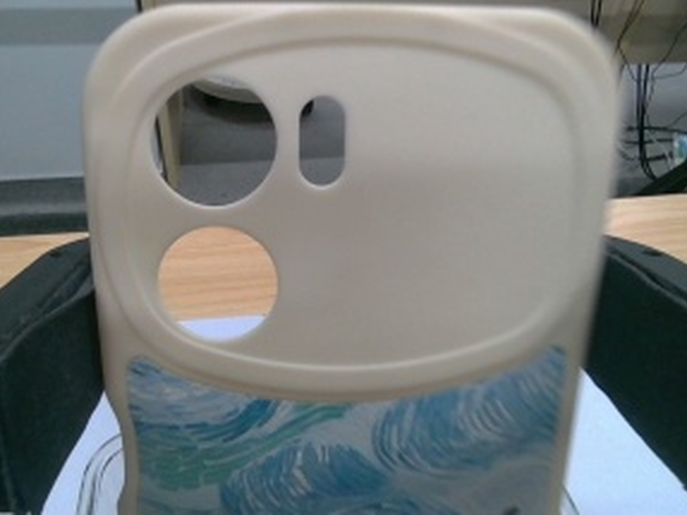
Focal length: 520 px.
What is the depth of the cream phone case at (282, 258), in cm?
8.1
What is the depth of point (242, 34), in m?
0.07
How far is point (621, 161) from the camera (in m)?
1.60
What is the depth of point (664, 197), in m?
0.37
